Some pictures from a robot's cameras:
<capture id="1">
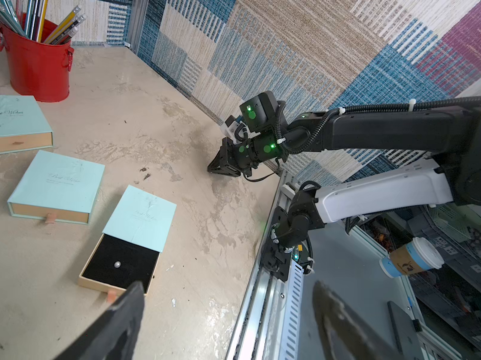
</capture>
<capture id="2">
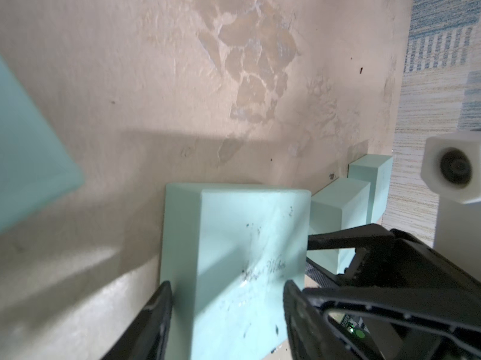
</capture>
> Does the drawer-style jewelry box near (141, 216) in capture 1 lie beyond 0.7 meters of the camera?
No
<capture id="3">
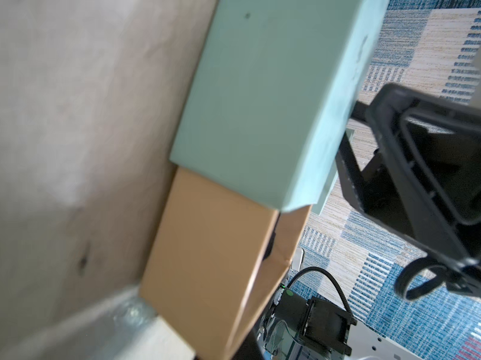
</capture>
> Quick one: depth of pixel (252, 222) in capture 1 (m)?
Approx. 0.507 meters
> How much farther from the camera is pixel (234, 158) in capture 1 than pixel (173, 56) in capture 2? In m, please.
0.372 meters
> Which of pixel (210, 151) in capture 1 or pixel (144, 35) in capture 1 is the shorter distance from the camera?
Pixel (210, 151) in capture 1
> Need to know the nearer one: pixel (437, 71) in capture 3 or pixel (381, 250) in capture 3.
Pixel (437, 71) in capture 3
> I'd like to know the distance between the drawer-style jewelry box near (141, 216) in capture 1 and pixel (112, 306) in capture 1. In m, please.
Approx. 0.276 meters
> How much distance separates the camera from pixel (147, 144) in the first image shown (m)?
Approx. 0.468 meters
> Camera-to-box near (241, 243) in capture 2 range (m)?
Approx. 0.098 meters
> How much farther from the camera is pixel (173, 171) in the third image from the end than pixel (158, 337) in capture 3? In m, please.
0.385 meters
